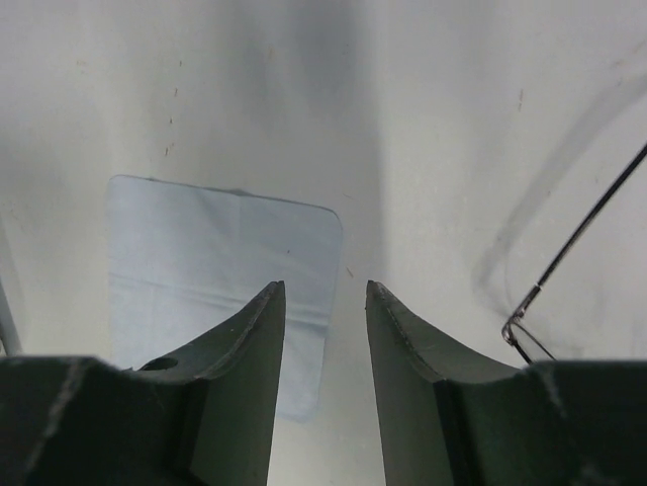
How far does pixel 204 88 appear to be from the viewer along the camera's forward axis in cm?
20.6

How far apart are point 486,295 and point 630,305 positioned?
0.068 meters

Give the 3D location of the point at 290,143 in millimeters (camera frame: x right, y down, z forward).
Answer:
(-17, -50, 204)

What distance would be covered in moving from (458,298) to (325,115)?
4.57 inches

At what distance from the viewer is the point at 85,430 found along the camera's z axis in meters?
0.035

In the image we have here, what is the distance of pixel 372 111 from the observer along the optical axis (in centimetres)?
19.3

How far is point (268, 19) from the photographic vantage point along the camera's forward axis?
0.631 feet

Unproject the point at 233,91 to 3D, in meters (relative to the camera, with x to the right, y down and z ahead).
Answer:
(-0.047, -0.076, 0.204)

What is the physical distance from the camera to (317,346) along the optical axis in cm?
22.8

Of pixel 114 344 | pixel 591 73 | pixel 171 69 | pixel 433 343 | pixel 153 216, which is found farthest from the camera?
pixel 114 344

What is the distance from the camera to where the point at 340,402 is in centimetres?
23.4

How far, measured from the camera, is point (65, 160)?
23.1cm

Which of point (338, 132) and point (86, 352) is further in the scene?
point (86, 352)

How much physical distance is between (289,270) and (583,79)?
0.167m

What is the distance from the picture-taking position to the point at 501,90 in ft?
0.591

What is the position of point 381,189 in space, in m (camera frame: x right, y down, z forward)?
(0.029, -0.025, 0.201)

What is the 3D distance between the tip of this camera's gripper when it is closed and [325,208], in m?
0.068

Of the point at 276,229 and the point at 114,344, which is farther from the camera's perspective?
the point at 114,344

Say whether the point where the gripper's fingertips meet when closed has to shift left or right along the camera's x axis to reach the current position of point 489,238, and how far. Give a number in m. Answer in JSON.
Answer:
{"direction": "right", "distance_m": 0.084}

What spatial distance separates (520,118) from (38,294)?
302mm

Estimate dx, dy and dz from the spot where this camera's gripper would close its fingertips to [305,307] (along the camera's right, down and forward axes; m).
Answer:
(-0.009, 0.021, 0.074)

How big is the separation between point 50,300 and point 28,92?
0.418ft

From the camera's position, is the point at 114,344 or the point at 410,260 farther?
the point at 114,344

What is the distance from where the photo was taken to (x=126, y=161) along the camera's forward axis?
0.734 ft

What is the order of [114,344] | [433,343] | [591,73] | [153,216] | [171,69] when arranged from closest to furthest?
[433,343]
[591,73]
[171,69]
[153,216]
[114,344]

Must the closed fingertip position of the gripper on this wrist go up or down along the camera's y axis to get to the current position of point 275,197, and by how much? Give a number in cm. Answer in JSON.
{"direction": "up", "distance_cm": 3.9}
